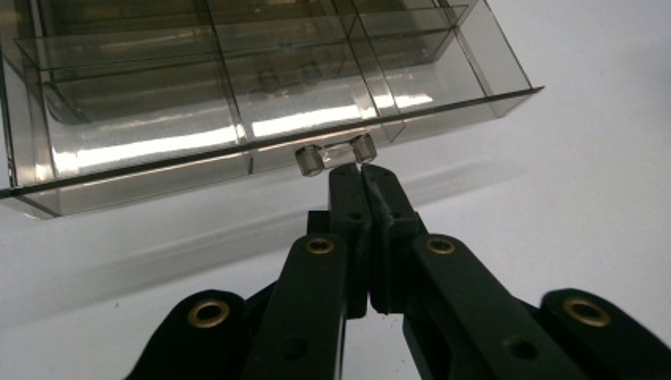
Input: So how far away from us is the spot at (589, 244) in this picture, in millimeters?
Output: Looks like 222 mm.
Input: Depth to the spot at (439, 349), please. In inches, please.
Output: Its depth is about 2.7 in.
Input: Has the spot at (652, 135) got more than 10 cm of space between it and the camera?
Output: yes
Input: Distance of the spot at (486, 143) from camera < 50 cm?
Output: yes
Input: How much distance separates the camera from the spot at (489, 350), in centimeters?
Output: 4.9 cm.
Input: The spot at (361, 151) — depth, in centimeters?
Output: 15.0 cm, roughly.
